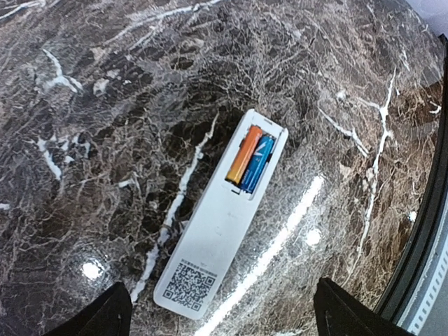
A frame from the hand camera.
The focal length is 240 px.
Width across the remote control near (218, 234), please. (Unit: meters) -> 0.036 meters wide.
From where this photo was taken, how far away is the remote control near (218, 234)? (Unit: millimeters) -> Looks like 147 millimeters.
